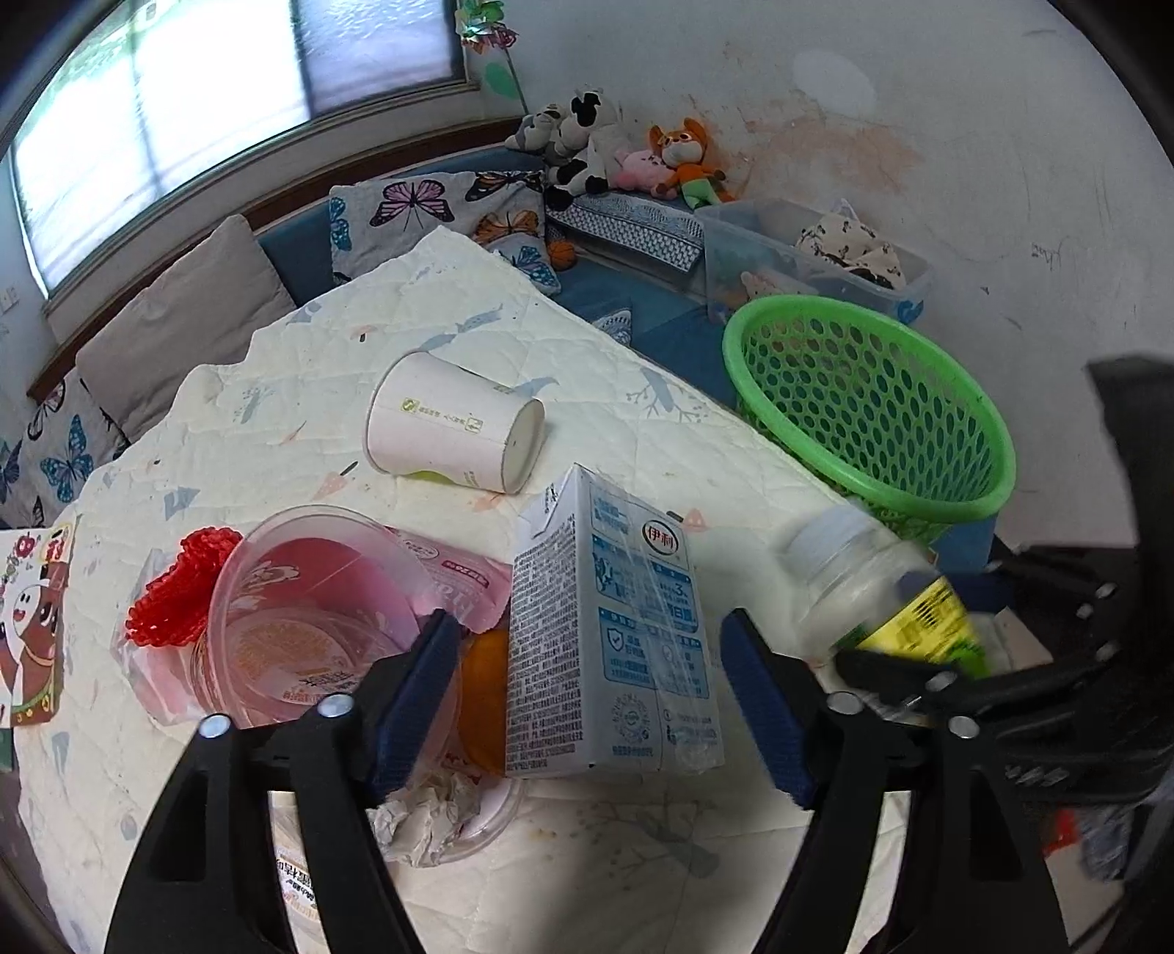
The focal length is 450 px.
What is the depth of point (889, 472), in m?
0.429
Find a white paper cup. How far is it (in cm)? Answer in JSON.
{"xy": [456, 434], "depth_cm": 21.7}
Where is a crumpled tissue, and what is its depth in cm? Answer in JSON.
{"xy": [425, 815], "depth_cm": 11.2}
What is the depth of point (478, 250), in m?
0.450
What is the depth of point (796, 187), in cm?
77.5
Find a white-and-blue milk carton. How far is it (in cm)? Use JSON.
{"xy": [613, 638], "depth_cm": 13.2}
